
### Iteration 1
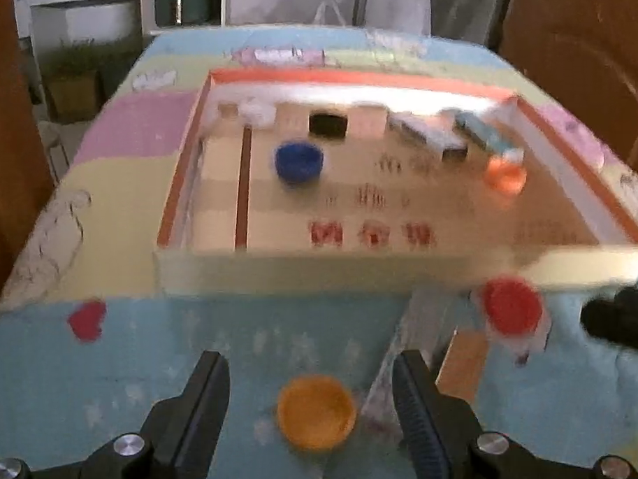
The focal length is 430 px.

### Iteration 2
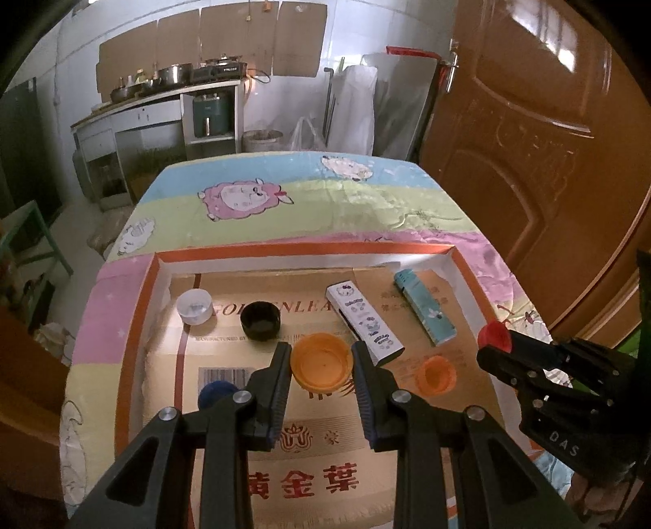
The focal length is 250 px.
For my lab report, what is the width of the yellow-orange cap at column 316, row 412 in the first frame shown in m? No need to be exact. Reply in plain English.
I'd put it at 0.03 metres.
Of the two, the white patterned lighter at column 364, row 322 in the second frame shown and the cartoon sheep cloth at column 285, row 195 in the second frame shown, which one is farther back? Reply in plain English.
I think the cartoon sheep cloth.
